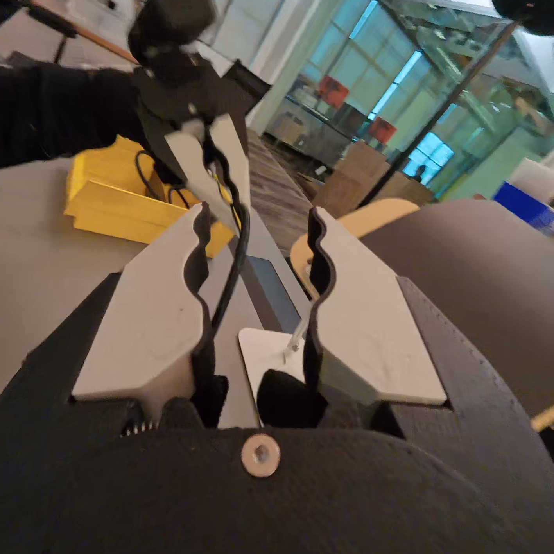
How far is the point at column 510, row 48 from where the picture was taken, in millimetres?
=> I'd say 3209 mm.
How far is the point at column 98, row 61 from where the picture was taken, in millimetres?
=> I'd say 1216 mm.
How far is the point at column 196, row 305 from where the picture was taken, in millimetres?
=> I'd say 82 mm.
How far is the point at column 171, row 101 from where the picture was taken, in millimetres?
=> I'd say 243 mm.
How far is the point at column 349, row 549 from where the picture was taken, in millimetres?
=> I'd say 46 mm.
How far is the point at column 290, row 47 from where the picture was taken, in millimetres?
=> I'd say 4462 mm.
